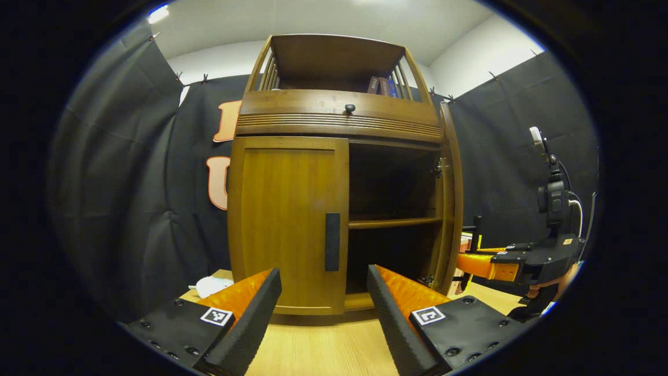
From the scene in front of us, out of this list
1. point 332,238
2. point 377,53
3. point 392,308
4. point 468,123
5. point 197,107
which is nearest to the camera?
point 392,308

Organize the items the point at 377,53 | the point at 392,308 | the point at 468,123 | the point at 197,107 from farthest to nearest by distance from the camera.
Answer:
the point at 468,123 > the point at 197,107 > the point at 377,53 > the point at 392,308

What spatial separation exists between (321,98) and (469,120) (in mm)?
1216

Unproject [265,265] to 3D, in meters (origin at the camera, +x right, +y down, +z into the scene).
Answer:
(-0.155, 0.206, 0.375)

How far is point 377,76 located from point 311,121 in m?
0.65

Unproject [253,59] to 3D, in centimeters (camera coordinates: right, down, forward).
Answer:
(-64.0, -120.6, 106.4)

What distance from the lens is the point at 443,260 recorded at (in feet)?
1.20

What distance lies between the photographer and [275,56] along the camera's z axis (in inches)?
24.00

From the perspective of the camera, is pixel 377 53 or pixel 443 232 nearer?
pixel 443 232

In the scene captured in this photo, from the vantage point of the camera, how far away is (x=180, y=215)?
770 mm

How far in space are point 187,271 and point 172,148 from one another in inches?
32.80

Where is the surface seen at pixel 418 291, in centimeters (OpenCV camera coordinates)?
(5.8, 7.9, 9.8)

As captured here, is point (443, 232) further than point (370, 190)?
No

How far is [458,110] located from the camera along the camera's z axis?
3.499 feet

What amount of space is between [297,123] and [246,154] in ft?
0.47

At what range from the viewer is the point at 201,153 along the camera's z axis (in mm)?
827

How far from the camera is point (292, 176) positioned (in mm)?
391

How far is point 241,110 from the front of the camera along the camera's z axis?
0.38m

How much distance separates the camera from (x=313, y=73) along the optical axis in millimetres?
757

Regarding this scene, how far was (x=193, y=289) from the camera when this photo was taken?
0.42m

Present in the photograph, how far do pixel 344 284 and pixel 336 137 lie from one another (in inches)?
15.68

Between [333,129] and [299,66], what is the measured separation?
61.4 centimetres

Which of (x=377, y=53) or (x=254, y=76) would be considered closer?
(x=254, y=76)
